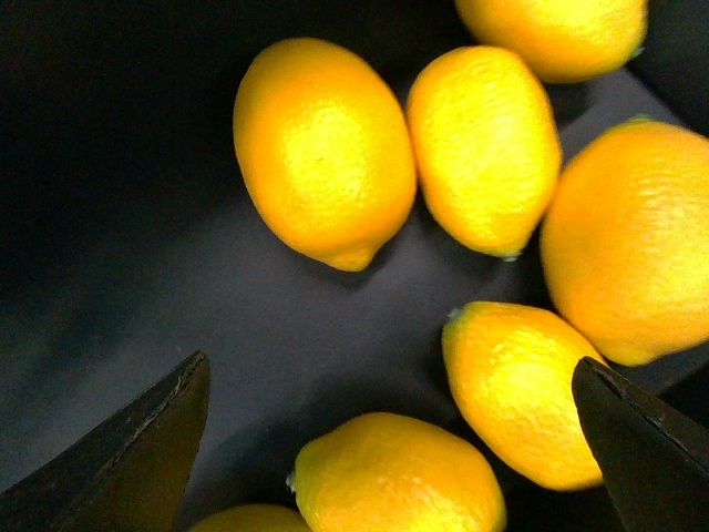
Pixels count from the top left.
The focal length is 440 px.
Not the pixel distance, the real one: how far is pixel 304,20 from pixel 522,376, in mm? No need to be exact. Leave out the unit. 180
So how far away from us is pixel 304,20 in this picture, in mm? No need to be exact. Leave out the unit. 203
What's the range from the camera to pixel 392,198, in mm? No need to be exact. Leave out the unit. 151
How far does pixel 54,327 lie from the point of view of this shot, in mm? No need to be exact. Leave out the unit. 202
How far is pixel 522,376 from where the picture was taken, in mm? No need to be exact. Leave out the unit. 146
